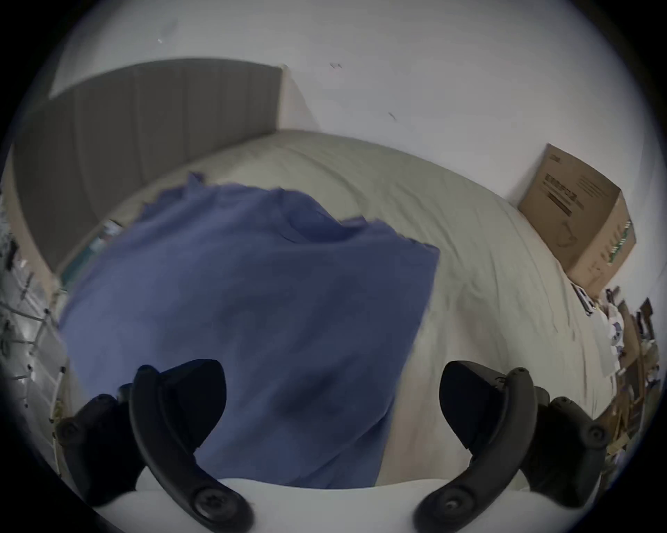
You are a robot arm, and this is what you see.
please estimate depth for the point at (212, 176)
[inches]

12.2

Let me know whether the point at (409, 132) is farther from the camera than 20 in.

Yes

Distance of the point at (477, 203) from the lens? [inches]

18.7

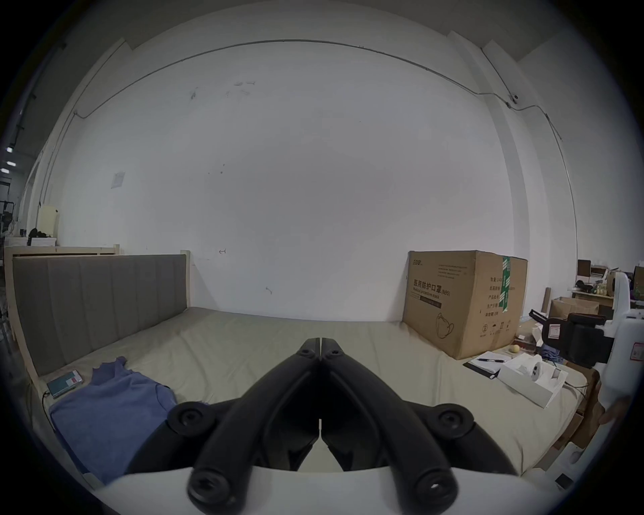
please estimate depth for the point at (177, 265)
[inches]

37.8

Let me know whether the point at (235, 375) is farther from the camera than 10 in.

Yes

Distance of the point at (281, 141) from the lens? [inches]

45.3

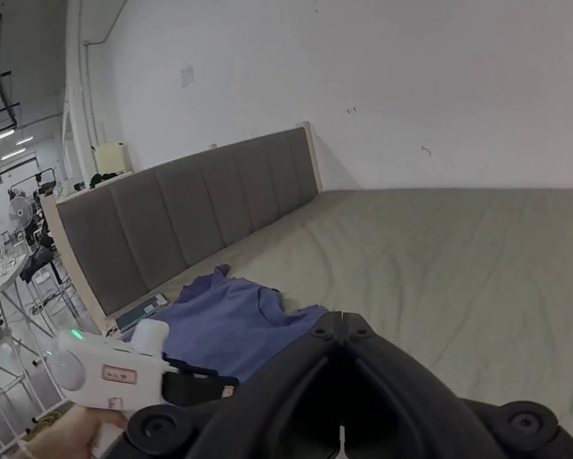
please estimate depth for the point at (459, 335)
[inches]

13.5

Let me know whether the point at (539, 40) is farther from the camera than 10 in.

Yes

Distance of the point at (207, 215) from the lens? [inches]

36.4

